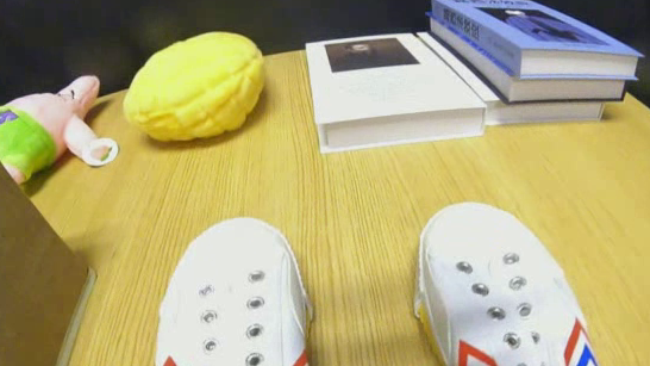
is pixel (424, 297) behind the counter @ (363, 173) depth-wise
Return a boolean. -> false
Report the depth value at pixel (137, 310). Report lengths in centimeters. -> I'd say 24.0 cm.
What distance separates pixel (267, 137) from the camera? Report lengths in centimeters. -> Approximately 41.7 cm.
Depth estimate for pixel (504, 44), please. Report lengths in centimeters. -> 33.1 cm.
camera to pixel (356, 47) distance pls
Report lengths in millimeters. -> Looks like 535 mm.
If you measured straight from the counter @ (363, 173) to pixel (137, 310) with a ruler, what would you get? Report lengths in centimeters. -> It's about 22.2 cm.
